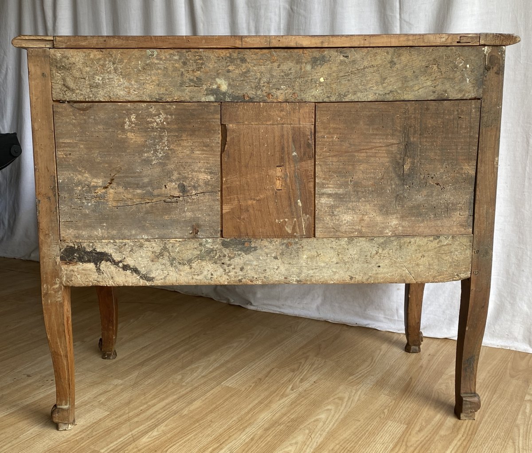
depth reading for the light wood corner post at (51, 237) = 6 feet
length of the wooden plank at (257, 40) = 4 feet
larger physical object the cabriole leg at (60, 351) or the light wood corner post at (51, 237) = The light wood corner post
distance the light wood corner post at (51, 237) to the cabriole leg at (60, 351) = 1 foot
